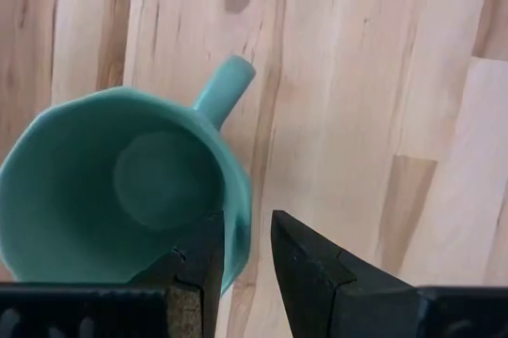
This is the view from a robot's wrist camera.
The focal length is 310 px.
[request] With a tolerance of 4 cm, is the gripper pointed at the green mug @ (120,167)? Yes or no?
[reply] no
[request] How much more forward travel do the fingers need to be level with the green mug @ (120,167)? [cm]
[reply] ~7.8 cm
